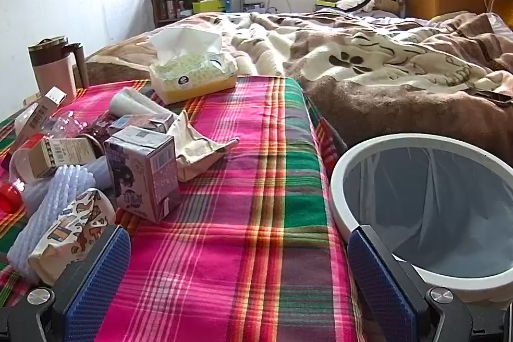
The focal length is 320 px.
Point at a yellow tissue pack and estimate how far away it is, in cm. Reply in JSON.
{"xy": [192, 68], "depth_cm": 51.9}
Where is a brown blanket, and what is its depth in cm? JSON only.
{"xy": [378, 77], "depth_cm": 78.0}
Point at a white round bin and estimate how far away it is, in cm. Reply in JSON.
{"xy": [447, 206], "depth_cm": 35.7}
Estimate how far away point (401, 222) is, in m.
0.402
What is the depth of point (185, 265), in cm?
22.7
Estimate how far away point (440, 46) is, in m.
0.940
